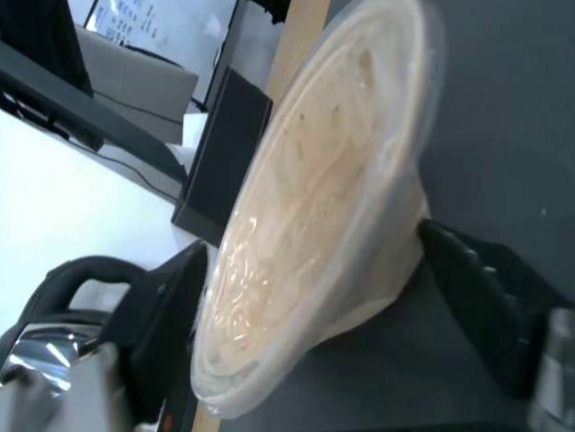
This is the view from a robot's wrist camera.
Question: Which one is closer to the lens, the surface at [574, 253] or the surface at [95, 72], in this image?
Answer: The surface at [574, 253]

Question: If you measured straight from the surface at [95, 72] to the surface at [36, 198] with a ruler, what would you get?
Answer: 114.2 cm

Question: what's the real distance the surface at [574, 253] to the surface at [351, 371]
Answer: 11.2 cm

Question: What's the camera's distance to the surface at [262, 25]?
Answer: 321.8 cm

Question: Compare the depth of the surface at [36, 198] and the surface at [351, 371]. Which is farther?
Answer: The surface at [36, 198]

